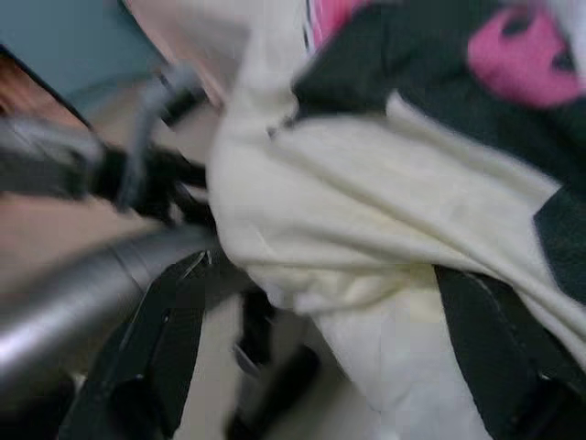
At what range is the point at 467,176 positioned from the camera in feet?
0.336

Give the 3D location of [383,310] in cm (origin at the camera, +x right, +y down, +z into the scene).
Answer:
(3.2, 3.2, 12.9)

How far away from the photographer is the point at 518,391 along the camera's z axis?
71mm

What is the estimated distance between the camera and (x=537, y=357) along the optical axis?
6.9 cm

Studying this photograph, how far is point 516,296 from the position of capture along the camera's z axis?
0.081 metres

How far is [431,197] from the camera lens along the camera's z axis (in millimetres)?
103

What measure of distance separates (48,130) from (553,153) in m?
0.338

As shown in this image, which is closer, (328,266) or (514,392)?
(514,392)

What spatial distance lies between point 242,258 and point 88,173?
0.209 meters

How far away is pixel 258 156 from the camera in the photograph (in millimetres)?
175

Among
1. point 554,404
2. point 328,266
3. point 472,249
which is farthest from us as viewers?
point 328,266

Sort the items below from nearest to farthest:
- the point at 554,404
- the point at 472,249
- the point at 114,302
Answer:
the point at 554,404 → the point at 472,249 → the point at 114,302

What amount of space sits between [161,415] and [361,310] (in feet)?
0.270

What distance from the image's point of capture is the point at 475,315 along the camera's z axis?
8.4 centimetres

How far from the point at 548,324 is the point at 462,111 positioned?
62mm

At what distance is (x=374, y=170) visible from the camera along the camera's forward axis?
11.8 centimetres

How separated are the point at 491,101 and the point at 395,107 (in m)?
0.028

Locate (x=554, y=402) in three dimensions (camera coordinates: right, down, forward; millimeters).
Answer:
(47, 33, 65)

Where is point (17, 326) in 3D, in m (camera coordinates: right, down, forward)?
(-0.190, 0.076, 0.256)

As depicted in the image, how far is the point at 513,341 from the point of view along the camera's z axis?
0.240 feet

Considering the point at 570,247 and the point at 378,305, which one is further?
the point at 378,305

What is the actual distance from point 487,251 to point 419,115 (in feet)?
0.153

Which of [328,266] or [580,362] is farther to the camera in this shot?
[328,266]
